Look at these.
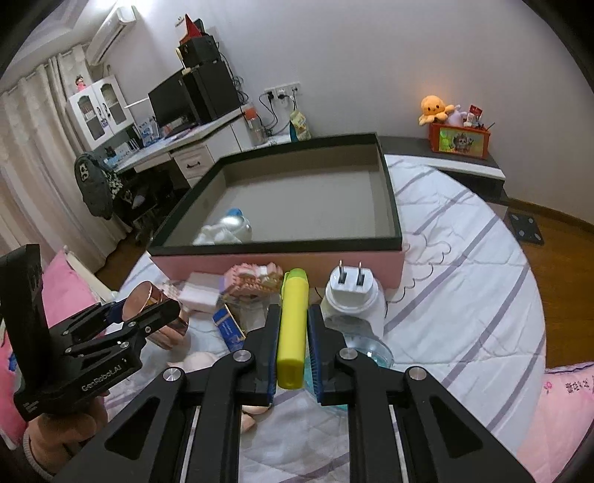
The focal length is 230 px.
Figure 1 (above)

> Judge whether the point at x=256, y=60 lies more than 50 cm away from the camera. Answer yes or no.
Yes.
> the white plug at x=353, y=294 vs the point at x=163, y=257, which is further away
The point at x=163, y=257.
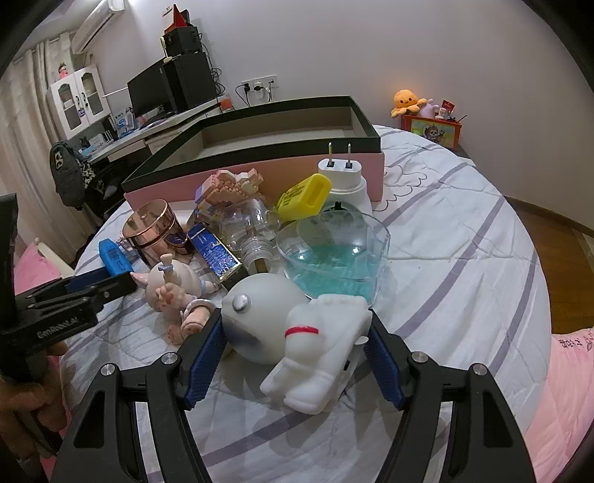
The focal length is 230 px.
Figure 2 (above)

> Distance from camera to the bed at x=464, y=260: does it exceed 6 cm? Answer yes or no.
Yes.
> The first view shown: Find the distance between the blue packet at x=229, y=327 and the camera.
Approx. 19.2 cm.
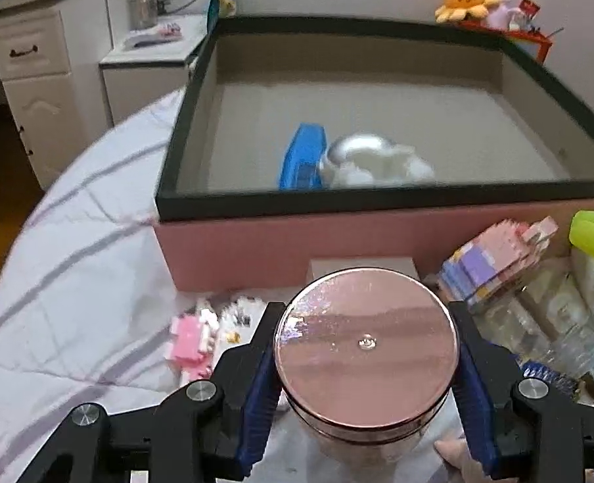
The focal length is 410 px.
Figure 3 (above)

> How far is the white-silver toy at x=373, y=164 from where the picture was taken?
Approx. 17.7 cm.
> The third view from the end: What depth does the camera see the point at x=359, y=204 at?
Approx. 27.4 cm.
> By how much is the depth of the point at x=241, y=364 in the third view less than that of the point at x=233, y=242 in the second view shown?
7.5 cm.
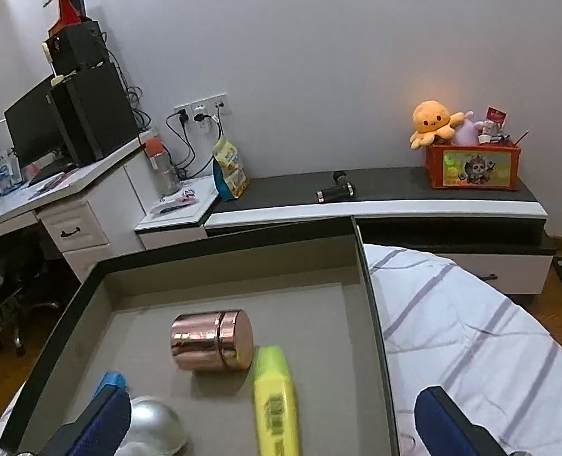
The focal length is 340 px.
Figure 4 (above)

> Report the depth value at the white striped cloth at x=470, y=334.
Approx. 22.4 cm.
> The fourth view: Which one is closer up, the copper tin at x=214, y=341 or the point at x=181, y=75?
The copper tin at x=214, y=341.
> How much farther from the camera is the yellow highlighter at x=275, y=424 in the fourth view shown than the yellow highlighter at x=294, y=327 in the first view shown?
9.0 cm.
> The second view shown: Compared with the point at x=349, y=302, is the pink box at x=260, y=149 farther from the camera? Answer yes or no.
Yes.
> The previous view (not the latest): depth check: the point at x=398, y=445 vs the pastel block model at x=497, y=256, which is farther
The pastel block model at x=497, y=256.
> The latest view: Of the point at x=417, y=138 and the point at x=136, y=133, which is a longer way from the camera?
The point at x=136, y=133.
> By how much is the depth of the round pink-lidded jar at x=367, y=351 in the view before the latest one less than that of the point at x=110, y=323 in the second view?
4.9 cm.
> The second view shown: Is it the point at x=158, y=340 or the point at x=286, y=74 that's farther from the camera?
The point at x=286, y=74.
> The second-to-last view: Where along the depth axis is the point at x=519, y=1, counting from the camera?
Approx. 108.0 cm.
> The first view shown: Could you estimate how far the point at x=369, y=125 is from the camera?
Approx. 113.2 cm.
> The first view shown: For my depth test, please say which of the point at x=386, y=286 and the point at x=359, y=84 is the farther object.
The point at x=359, y=84.
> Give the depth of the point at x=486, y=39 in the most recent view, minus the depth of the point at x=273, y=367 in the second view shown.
82.1 cm.
